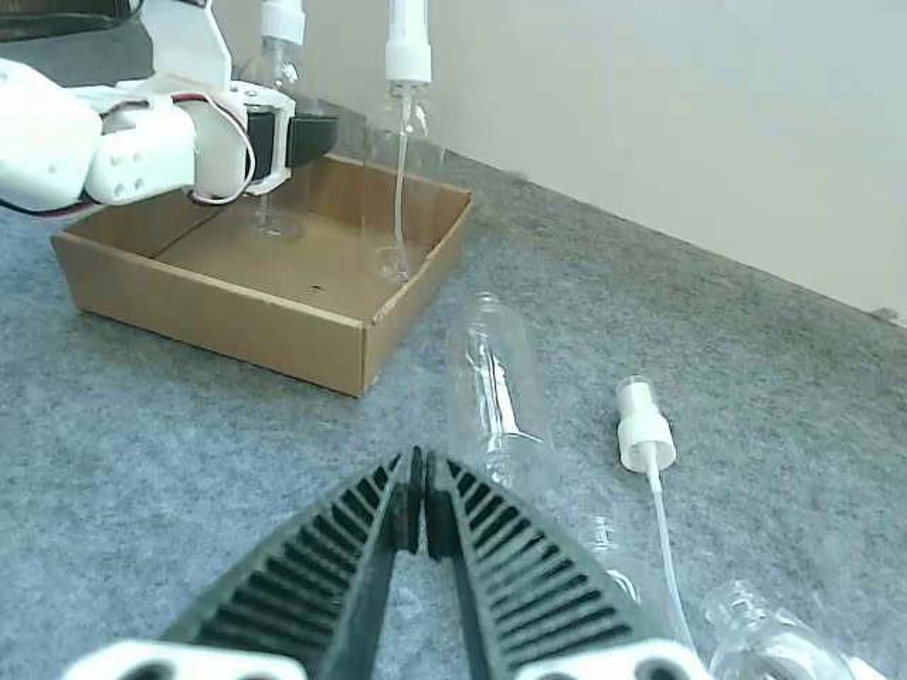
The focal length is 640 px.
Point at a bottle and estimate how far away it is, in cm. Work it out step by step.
Pixel: (401, 173)
Edges: (364, 141), (435, 144)
Size in pixels = sqrt((435 - 364)^2 + (144 - 141)^2) = 71 px
Actual size: about 3.6 cm
Depth = focal length * actual size / size in pixels = 640 * 3.6 / 71 = 32.5 cm
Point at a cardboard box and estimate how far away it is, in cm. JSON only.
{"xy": [190, 255], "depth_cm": 35.4}
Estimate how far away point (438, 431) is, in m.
0.28
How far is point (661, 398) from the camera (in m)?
0.32
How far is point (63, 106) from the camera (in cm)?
21.1
